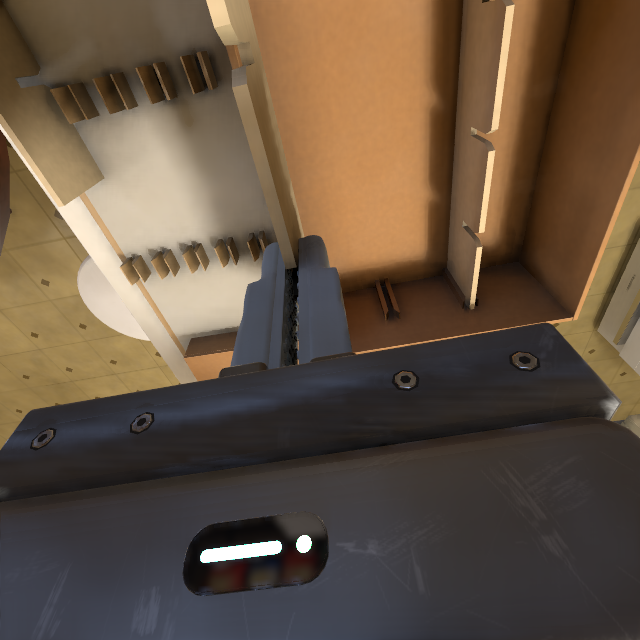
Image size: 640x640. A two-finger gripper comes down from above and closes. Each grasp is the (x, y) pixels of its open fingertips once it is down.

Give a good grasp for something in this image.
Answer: [[149, 34], [185, 120]]

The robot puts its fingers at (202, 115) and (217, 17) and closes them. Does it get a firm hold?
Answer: No

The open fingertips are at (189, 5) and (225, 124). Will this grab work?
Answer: Yes

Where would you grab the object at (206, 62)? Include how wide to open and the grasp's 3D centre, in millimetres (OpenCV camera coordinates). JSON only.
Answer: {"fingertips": [[193, 10], [223, 120]], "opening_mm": 60, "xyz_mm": [-74, -168, 226]}

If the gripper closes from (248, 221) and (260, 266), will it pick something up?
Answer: Yes

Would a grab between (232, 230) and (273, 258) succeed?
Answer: No

